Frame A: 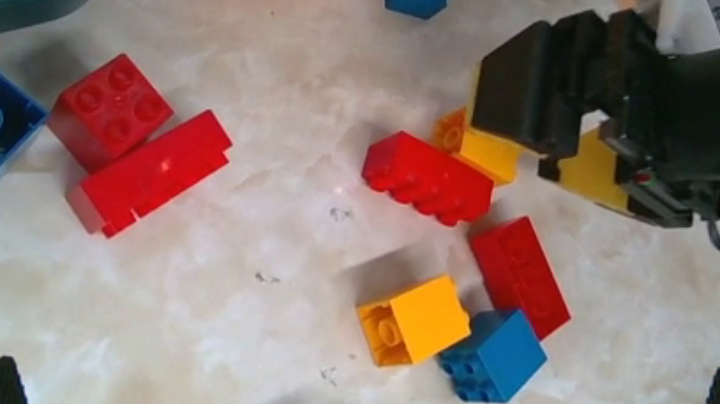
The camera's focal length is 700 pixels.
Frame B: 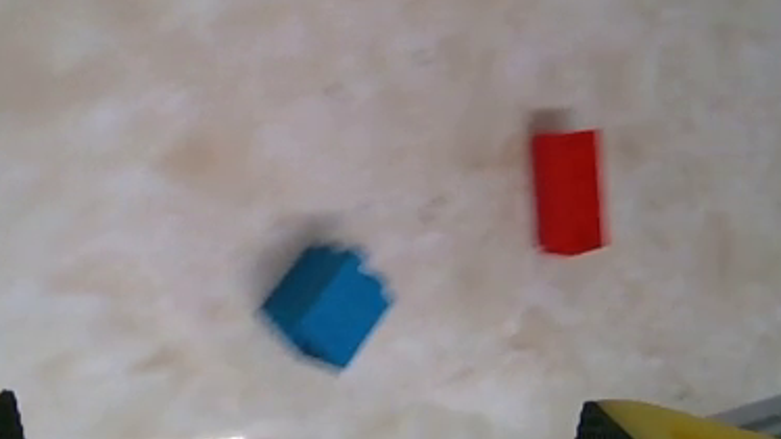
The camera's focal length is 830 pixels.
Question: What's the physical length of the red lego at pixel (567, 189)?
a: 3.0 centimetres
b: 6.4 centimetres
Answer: b

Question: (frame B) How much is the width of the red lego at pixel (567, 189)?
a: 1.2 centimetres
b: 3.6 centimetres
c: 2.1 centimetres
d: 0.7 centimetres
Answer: b

